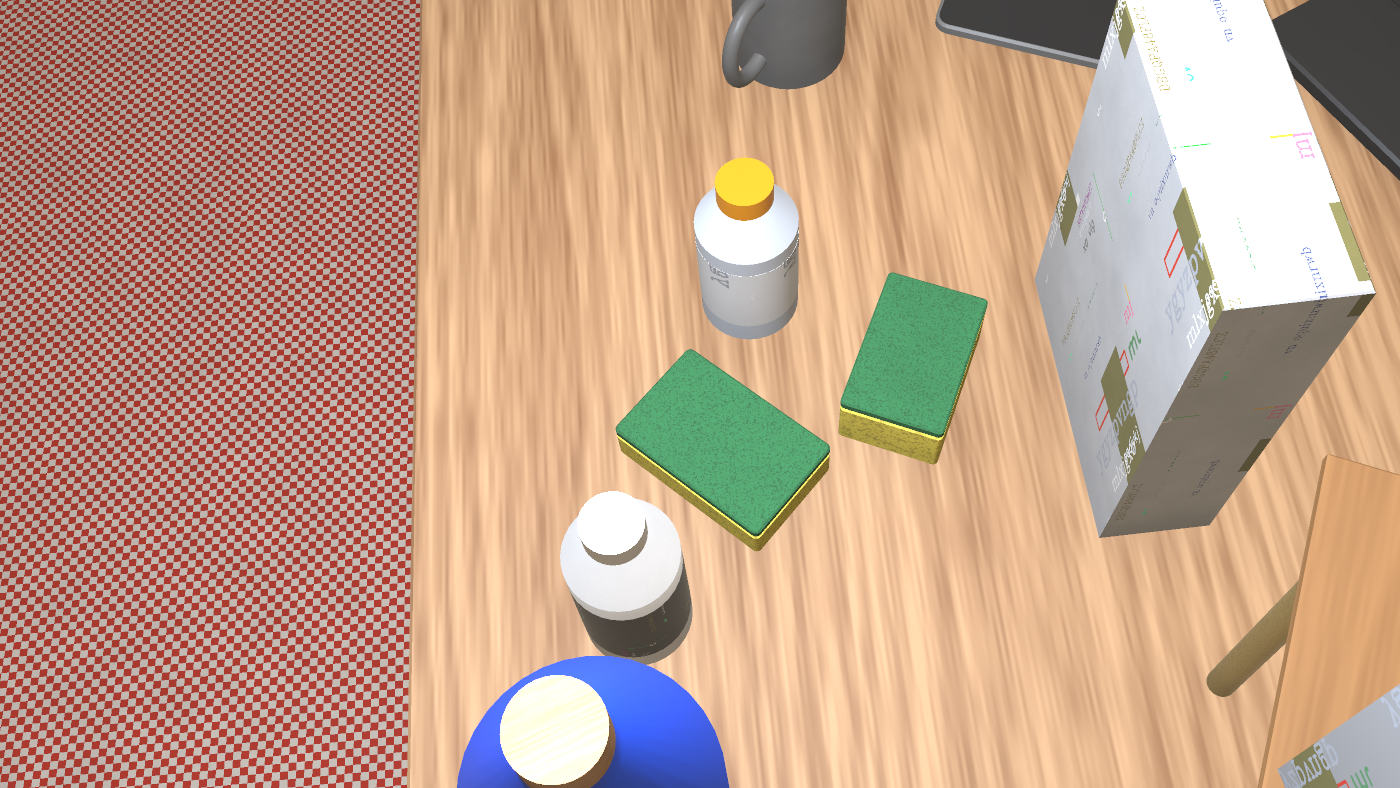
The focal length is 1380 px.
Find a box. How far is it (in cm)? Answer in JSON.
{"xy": [1191, 262], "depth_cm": 54.0}
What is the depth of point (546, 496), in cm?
74.8
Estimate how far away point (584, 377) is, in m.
0.780
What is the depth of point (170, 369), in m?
1.847
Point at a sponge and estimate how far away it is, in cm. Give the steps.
Pixel: (911, 367)
Edge pixels: (883, 448), (938, 285)
Apparent size = √((938 − 883)² + (448 − 285)²) = 172 px
Actual size ≈ 9.3 cm
Distance from the camera = focal length × actual size / apparent size = 1380 × 9.3 / 172 = 74.6 cm
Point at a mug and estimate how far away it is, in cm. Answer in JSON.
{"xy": [784, 42], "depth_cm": 82.9}
